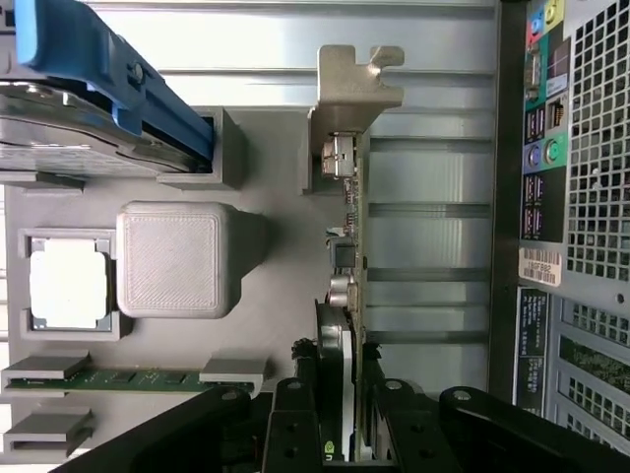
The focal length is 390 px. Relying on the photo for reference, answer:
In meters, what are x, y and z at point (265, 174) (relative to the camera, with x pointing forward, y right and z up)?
(0.232, -0.029, 0.040)

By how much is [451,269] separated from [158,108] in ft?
0.608

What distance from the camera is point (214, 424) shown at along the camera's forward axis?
0.300 feet

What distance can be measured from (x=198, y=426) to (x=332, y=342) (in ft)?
0.186

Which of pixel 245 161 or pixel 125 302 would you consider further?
pixel 245 161

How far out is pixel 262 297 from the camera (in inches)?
9.28

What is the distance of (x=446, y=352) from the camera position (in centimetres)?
24.0

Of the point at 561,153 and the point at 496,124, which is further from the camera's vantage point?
the point at 496,124

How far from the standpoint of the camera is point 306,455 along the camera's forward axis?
7.4 cm

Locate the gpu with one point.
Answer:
(355, 246)

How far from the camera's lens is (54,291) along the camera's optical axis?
0.720ft

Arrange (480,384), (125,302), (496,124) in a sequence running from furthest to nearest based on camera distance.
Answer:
1. (480,384)
2. (496,124)
3. (125,302)

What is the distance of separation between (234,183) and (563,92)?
17.1 cm

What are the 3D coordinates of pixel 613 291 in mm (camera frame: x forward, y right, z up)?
(153, 120, -20)

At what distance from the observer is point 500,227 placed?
22.2 centimetres

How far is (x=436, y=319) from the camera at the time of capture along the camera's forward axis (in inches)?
9.43

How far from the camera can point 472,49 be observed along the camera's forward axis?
229mm

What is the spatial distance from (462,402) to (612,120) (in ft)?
0.440
